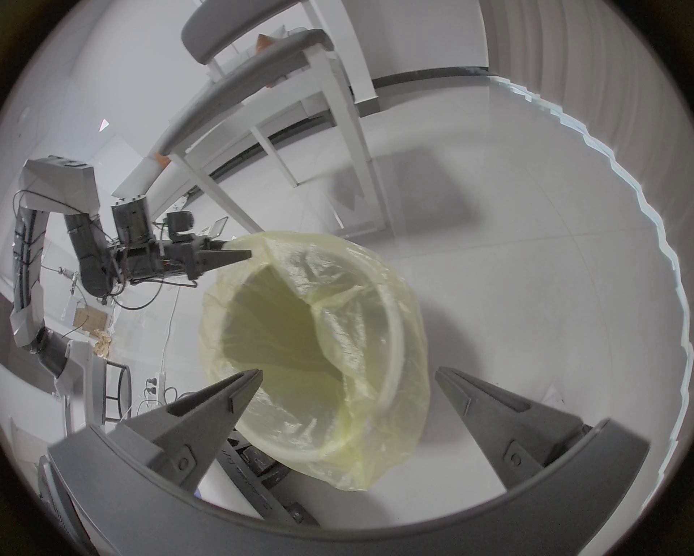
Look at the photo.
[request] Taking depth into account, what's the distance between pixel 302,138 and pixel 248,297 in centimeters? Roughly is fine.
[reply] 126
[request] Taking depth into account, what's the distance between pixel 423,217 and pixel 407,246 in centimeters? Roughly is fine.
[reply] 10
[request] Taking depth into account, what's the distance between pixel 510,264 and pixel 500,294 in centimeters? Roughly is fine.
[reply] 8
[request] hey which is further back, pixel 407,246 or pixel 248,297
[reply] pixel 407,246
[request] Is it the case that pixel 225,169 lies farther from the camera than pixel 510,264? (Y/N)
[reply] Y
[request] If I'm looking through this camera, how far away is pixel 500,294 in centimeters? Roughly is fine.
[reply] 32
